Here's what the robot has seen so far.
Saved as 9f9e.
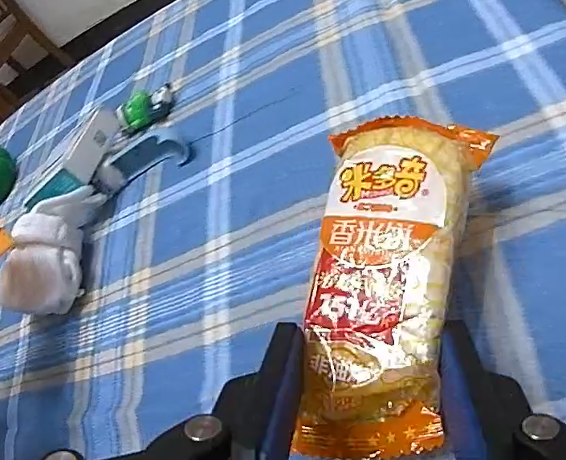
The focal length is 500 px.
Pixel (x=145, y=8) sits 199.0 cm from the camera.
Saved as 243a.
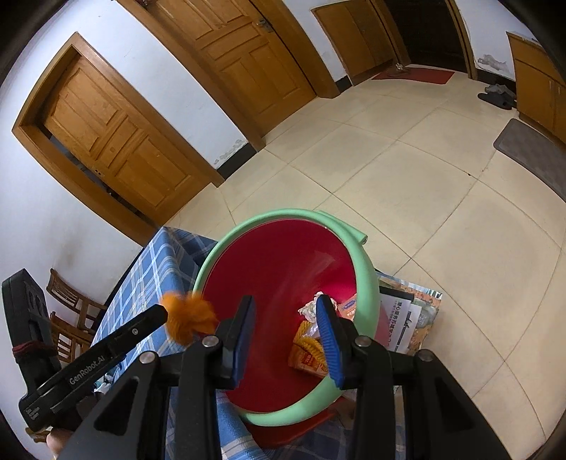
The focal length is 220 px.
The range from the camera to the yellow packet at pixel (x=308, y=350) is 36.5 cm.
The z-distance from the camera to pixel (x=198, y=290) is 28.8 cm.
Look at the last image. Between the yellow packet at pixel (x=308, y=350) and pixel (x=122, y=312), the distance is 38.8 cm.
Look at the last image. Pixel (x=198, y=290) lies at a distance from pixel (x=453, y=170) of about 102.9 cm.
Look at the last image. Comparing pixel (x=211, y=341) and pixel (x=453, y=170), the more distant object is pixel (x=453, y=170).
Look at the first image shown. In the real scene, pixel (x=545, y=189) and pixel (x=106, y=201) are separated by 24.1 cm, point to point.
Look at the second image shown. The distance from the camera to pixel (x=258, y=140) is 164.7 cm.
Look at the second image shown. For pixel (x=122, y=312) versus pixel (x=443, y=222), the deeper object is pixel (x=443, y=222).
